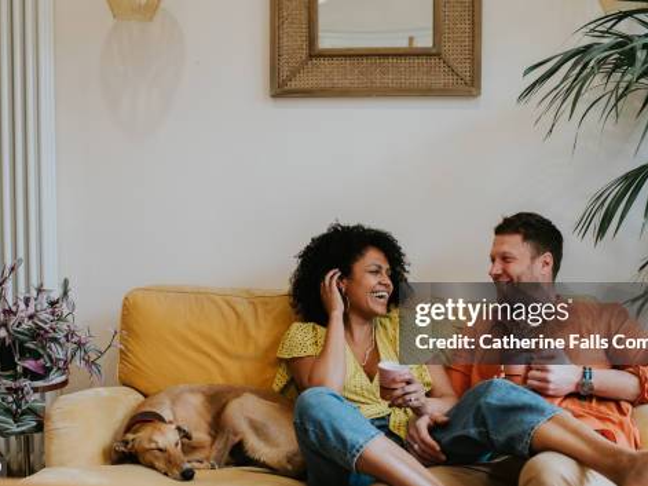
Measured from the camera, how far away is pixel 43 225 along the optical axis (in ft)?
9.48

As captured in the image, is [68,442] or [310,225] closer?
[68,442]

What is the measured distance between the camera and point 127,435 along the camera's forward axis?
2214mm

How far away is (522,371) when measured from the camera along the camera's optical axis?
2280mm

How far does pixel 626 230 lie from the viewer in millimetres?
2735

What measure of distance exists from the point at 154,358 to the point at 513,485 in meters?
1.08

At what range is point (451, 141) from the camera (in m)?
2.76

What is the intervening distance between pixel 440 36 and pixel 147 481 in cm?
157

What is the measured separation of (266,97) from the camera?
2826 mm

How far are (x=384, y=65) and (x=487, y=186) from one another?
50 centimetres

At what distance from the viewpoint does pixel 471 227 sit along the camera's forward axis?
110 inches

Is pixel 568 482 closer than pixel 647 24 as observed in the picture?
Yes

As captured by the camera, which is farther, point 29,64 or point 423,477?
point 29,64

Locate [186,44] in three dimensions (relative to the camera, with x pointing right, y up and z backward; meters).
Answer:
(-0.45, 0.64, -2.84)

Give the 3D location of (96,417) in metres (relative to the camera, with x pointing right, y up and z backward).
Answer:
(-0.59, -0.45, -2.28)

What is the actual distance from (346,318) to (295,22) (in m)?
0.97

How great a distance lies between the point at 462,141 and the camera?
276 centimetres

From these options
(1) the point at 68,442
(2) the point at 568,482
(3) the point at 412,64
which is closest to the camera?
(2) the point at 568,482

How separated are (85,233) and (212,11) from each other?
848 millimetres

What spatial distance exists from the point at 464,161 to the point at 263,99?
0.67m

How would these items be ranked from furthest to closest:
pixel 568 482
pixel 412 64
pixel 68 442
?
pixel 412 64, pixel 68 442, pixel 568 482

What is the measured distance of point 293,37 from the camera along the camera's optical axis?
9.08 feet

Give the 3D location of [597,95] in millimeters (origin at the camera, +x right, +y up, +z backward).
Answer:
(845, 454, -2706)
